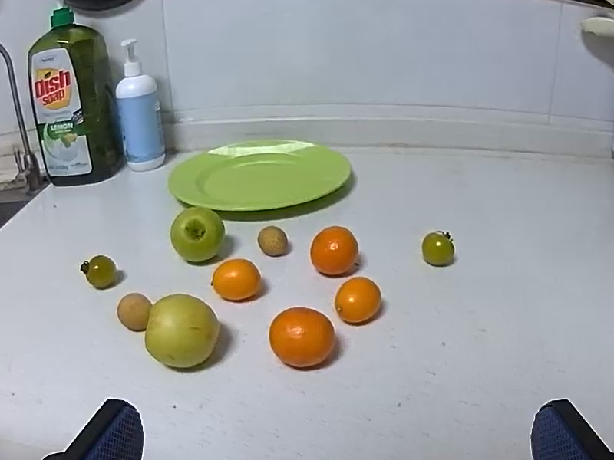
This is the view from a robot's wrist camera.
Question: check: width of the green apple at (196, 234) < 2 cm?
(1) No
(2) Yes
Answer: 1

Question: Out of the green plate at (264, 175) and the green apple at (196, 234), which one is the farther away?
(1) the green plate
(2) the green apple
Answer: 1

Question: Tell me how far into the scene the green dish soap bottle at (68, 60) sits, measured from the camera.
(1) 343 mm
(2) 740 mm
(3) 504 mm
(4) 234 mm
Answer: 3

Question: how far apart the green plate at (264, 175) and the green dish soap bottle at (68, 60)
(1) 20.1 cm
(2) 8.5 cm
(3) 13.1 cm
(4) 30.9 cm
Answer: 4

